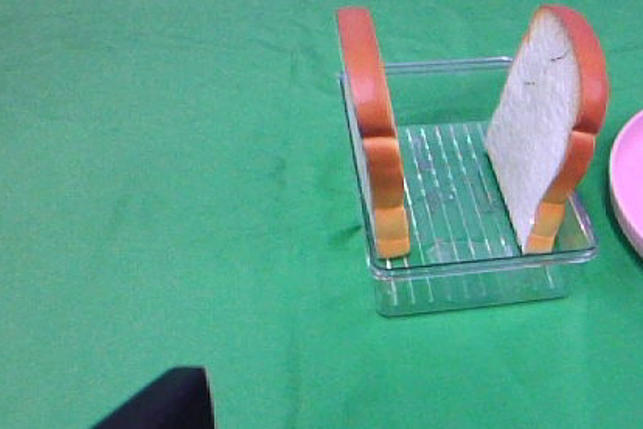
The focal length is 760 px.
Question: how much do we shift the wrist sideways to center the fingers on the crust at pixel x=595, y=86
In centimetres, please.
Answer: 9.1 cm right

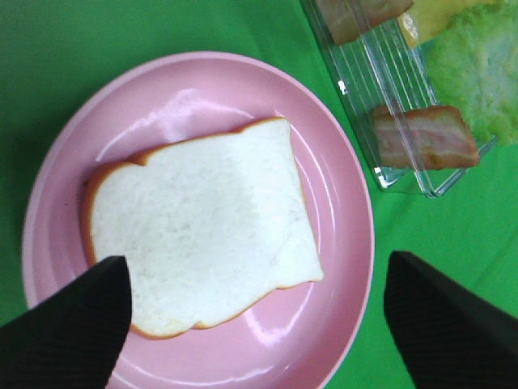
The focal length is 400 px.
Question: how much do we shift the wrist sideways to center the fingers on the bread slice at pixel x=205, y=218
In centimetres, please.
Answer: 2.7 cm left

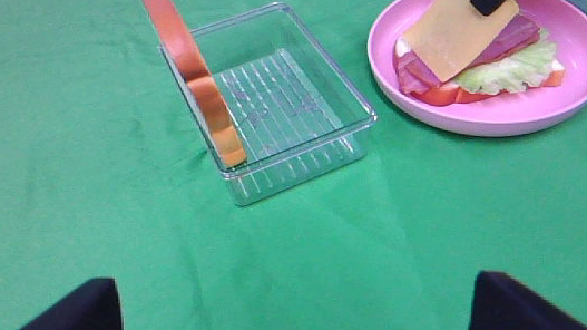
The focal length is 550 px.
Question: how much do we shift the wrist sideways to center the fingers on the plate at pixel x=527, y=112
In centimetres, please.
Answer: 20.9 cm right

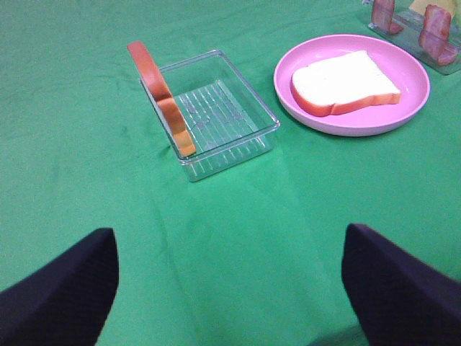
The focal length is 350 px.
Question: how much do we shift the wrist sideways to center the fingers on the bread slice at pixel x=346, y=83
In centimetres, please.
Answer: 17.3 cm right

